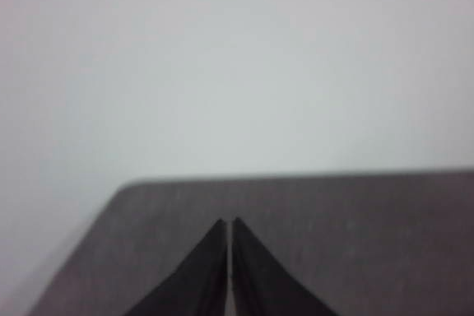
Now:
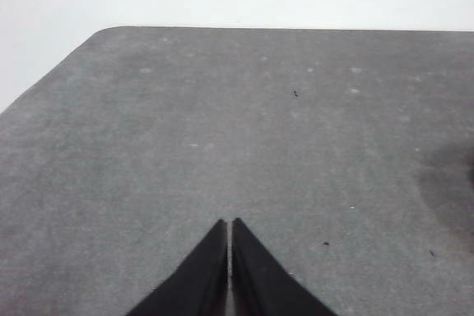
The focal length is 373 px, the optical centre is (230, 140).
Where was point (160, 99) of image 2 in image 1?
hidden
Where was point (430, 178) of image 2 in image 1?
out of view
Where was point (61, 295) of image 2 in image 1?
out of view
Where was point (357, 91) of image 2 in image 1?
[354, 255]
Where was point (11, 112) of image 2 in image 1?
[48, 302]
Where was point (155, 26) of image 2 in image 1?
[169, 181]
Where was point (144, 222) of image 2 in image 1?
out of view
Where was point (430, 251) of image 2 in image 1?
out of view
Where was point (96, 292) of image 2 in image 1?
out of view
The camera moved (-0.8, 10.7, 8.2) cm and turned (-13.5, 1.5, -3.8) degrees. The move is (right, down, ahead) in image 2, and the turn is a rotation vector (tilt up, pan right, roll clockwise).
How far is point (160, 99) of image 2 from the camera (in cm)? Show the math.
Same point in image 1: hidden, so can't triangulate
Estimated depth ≈ 46.0 cm
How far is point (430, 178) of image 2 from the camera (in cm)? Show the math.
Same point in image 1: out of view, so can't triangulate
Estimated depth ≈ 32.9 cm
